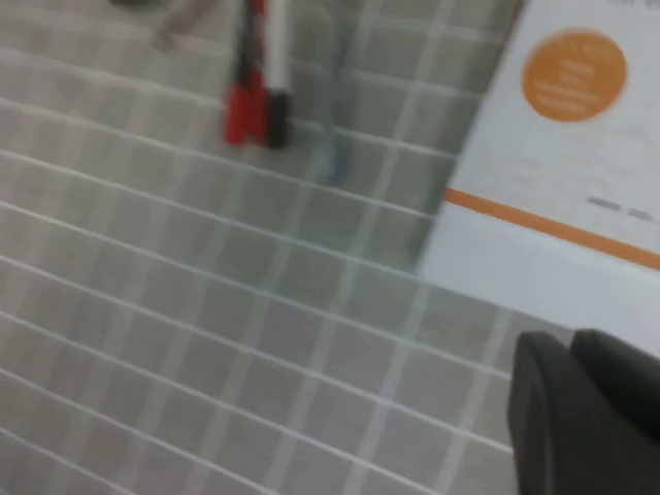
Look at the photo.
distance from camera to point column 464, row 118? A rough figure will do.
Answer: 376 millimeters
How far from point column 112, row 186 is point column 627, row 472? A rough figure will do.
Answer: 428 millimeters
From where this photo was taken, how far away is point column 627, row 472? A rough figure will do.
Answer: 67 millimeters
Let me know the depth of point column 75, row 382. A rough figure will do.
Answer: 440 millimeters
